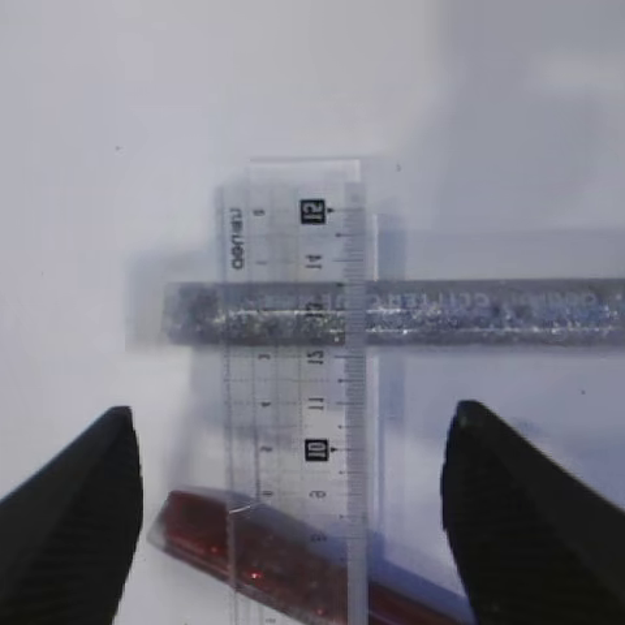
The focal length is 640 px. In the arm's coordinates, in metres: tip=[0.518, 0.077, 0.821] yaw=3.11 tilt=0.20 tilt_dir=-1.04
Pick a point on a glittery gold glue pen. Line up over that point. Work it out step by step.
Glittery gold glue pen: at (396, 314)
Spot straight below the gripper: (293, 389)
Offset right in the picture ~ 0.020 m
Offset up in the picture ~ 0.017 m
Picture right, in the arm's axes = (cos(yaw), sin(yaw)) = (cos(3.11), sin(3.11)) = (-1.000, 0.032)
Picture up, in the arm's axes = (-sin(yaw), cos(yaw)) = (-0.032, -1.000)
Move = offset right * picture right + offset up * picture up = 0.020 * (-1.000, 0.032) + 0.017 * (-0.032, -1.000) = (-0.021, -0.016) m
Target = tip + move = (0.518, 0.077) + (-0.021, -0.016) = (0.497, 0.061) m
Distance to move = sqrt((-0.021)**2 + (-0.016)**2) = 0.026 m
Lined up to begin with (within 0.02 m)? 0.026 >= 0.02, so no
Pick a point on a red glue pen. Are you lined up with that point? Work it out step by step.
Red glue pen: at (280, 567)
Spot straight below the gripper: (293, 389)
Offset right in the picture ~ -0.003 m
Offset up in the picture ~ -0.043 m
Picture right, in the arm's axes = (cos(yaw), sin(yaw)) = (cos(3.11), sin(3.11)) = (-1.000, 0.032)
Picture up, in the arm's axes = (-sin(yaw), cos(yaw)) = (-0.032, -1.000)
Move = offset right * picture right + offset up * picture up = -0.003 * (-1.000, 0.032) + (-0.043) * (-0.032, -1.000) = (0.004, 0.043) m
Target = tip + move = (0.518, 0.077) + (0.004, 0.043) = (0.522, 0.120) m
Distance to move = sqrt(0.004**2 + 0.043**2) = 0.043 m
Lined up (within 0.02 m)? 0.043 >= 0.02, so no
